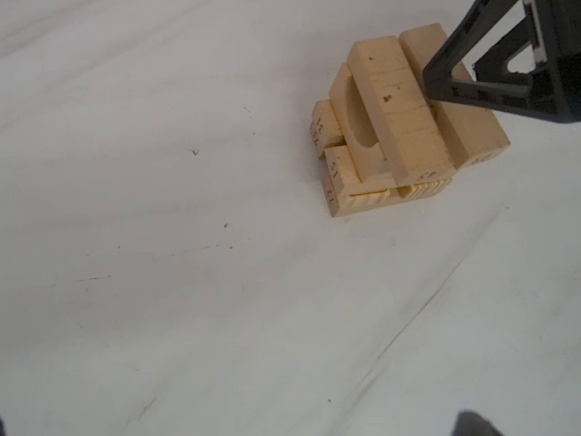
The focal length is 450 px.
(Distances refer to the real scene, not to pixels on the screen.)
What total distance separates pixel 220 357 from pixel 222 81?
17.7 cm

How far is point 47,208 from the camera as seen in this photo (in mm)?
265

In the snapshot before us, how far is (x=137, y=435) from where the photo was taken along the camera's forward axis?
9.46 inches

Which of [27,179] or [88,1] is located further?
[88,1]

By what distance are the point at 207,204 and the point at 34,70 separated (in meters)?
0.154

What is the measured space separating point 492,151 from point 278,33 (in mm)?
184

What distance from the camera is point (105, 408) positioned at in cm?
24.0

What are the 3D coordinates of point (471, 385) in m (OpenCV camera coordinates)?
(0.103, 0.090, 0.289)

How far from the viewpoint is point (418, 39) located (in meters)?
0.254

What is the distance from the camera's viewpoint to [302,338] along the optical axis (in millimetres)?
276

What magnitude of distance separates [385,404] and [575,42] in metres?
0.196

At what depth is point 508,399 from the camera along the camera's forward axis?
29.2 cm

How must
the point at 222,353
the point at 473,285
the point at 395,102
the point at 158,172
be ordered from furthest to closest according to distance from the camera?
1. the point at 473,285
2. the point at 158,172
3. the point at 222,353
4. the point at 395,102

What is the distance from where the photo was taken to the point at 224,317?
0.884 ft

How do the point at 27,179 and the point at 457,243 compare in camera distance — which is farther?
the point at 457,243

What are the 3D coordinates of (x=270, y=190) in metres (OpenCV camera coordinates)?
(-0.016, -0.018, 0.302)

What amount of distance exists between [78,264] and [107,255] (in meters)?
0.017

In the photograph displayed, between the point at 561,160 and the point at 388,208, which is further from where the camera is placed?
the point at 561,160

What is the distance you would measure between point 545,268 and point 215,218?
0.719ft

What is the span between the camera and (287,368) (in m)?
0.269

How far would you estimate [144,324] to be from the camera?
0.846 feet

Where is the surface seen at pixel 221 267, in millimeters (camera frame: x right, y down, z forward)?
(-44, 27, 278)

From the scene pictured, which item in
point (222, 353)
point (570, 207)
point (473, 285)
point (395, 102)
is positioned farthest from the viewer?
point (570, 207)
